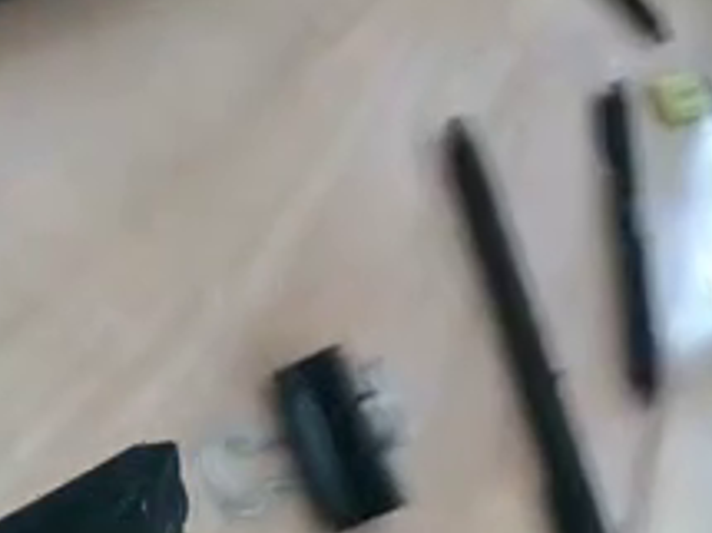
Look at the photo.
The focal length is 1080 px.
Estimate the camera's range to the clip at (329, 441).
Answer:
Looking through the camera, the clip at (329, 441) is about 0.197 metres away.
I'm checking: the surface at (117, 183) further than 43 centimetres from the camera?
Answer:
no
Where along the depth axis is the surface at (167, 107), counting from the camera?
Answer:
Relative to the camera, the surface at (167, 107) sits at a depth of 0.217 metres.
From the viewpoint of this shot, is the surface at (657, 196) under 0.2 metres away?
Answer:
no
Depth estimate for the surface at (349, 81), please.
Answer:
The distance from the camera to the surface at (349, 81) is 0.272 metres.
